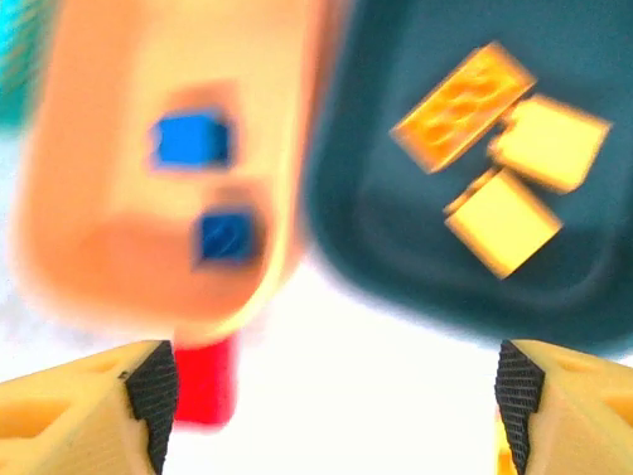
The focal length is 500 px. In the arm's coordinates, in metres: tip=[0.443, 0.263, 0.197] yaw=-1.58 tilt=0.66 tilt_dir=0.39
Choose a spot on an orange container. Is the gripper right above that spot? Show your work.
Orange container: pixel (193, 1)
Where the gripper would land: (423, 299)
Offset right in the image ~ -0.155 m
Offset up in the image ~ 0.190 m
Image right, in the arm's axes = (cos(yaw), sin(yaw)) = (cos(-1.58), sin(-1.58)) = (-0.009, -1.000)
Image up, in the arm's axes = (-sin(yaw), cos(yaw)) = (1.000, -0.009)
Move = offset right * image right + offset up * image up = -0.155 * (-0.009, -1.000) + 0.190 * (1.000, -0.009) = (0.191, 0.153) m
New position = tip + move = (0.443, 0.263) + (0.191, 0.153) = (0.634, 0.416) m
Length of the move = sqrt(0.191**2 + 0.153**2) = 0.245 m
Lined up (within 0.02 m)? 0.245 >= 0.02, so no
